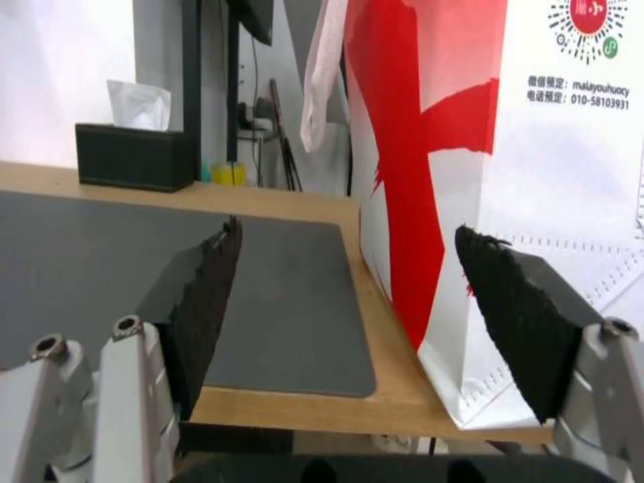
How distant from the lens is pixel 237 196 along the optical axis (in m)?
0.727

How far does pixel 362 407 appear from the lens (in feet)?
0.762

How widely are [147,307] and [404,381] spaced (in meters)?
0.211

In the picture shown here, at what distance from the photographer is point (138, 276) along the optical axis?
1.147 feet

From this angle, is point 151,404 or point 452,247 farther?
point 452,247

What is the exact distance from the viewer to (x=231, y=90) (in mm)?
1366

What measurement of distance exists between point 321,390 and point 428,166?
0.453 ft

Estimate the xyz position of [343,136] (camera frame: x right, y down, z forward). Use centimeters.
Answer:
(20.8, -71.4, 293.6)

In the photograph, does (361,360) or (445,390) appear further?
(361,360)

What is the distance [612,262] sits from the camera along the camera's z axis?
187mm

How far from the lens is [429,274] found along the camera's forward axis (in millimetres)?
219

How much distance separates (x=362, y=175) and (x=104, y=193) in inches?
22.61

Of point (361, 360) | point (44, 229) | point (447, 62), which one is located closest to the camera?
point (447, 62)

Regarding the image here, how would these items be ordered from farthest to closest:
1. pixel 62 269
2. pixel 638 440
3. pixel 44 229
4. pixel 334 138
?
pixel 334 138
pixel 44 229
pixel 62 269
pixel 638 440

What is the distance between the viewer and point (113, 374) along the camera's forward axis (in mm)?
69

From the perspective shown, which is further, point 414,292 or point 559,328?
point 414,292

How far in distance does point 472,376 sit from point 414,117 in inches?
5.16

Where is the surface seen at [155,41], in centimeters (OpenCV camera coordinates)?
(-44.6, -40.6, 87.4)

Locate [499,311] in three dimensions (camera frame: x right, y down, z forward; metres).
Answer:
(0.061, 0.018, 0.110)

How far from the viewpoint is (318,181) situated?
10.131 feet

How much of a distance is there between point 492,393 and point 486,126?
4.92 inches

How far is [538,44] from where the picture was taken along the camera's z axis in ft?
0.576

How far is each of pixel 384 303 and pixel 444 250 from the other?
15.5cm
